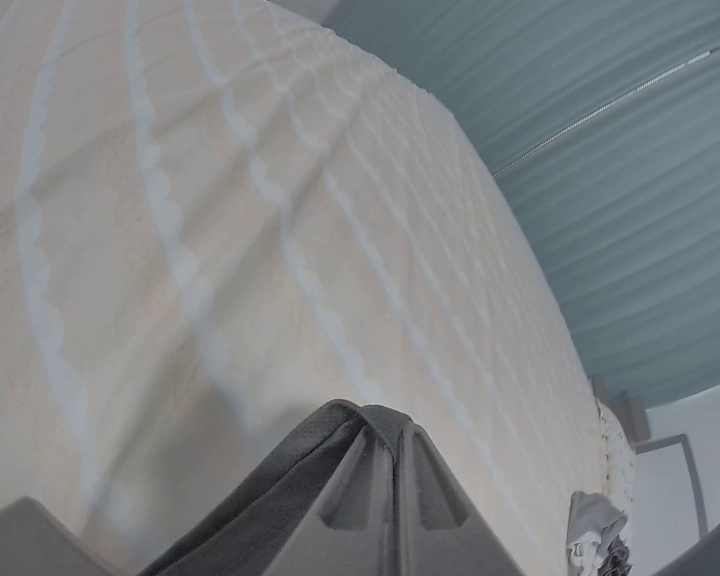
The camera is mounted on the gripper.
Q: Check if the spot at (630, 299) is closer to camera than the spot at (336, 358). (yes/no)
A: no
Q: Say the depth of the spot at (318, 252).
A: 19.7 centimeters
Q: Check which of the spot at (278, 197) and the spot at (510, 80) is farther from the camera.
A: the spot at (510, 80)
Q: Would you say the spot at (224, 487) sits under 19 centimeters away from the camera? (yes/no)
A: yes
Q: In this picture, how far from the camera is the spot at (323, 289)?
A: 18.7 centimeters
